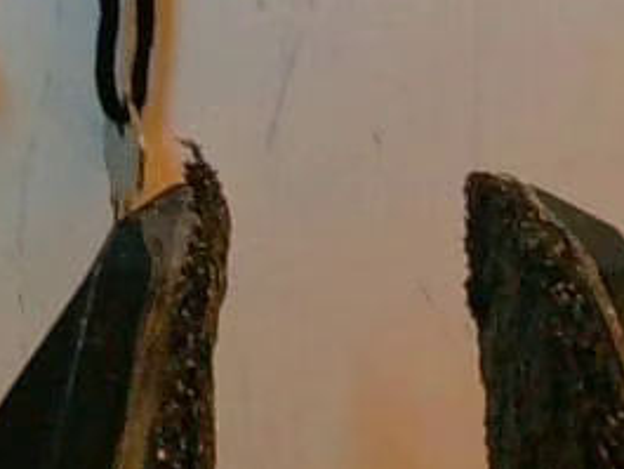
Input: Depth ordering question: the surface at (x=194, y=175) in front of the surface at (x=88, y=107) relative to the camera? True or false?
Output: True
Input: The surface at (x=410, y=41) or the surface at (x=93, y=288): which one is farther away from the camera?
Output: surface at (x=410, y=41)
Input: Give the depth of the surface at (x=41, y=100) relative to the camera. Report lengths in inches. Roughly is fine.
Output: 7
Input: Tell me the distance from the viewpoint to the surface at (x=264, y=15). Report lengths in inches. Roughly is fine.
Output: 7
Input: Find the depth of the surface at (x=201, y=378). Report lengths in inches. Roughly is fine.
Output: 3
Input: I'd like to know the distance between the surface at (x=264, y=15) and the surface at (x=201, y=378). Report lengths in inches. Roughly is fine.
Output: 5
